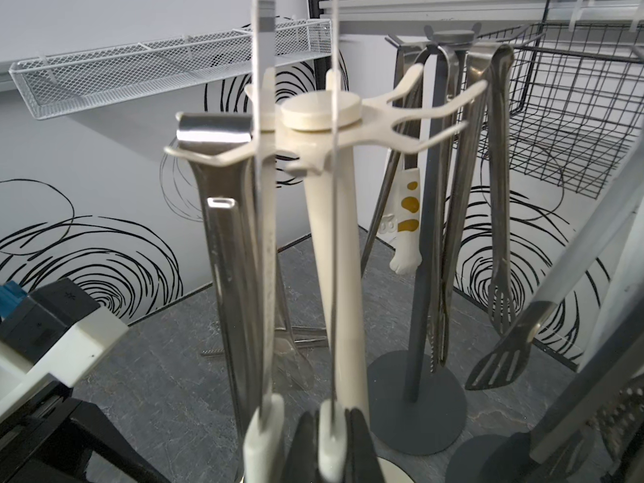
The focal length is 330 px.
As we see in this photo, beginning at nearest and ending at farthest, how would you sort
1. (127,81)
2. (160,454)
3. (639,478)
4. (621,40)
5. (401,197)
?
(639,478), (401,197), (621,40), (160,454), (127,81)

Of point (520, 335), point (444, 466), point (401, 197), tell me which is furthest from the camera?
point (444, 466)

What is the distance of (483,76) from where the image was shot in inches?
7.44

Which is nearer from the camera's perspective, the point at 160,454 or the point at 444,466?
the point at 444,466

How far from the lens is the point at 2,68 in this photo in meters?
0.421

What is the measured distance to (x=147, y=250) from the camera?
64.2 cm

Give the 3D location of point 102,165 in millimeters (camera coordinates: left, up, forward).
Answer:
(358, 115, 545)

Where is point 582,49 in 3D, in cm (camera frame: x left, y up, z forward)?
(-27.0, 18.5, 33.2)

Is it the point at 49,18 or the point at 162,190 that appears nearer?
the point at 49,18

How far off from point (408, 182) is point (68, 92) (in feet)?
1.488

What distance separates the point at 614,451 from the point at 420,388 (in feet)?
0.986

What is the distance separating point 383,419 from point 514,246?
0.319 m

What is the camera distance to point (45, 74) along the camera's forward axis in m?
0.419

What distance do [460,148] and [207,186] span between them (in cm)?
16.5

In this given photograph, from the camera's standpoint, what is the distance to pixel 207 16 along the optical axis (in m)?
0.541

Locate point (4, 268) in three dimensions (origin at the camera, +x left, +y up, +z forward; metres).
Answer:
(0.496, -0.040, 0.525)

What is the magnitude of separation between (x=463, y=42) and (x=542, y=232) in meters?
0.373

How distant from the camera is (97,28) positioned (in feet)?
1.544

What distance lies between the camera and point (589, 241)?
14.6 cm

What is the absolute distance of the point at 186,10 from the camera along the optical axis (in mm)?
522

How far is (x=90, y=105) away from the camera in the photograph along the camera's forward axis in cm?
42.8

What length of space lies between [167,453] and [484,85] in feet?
1.649
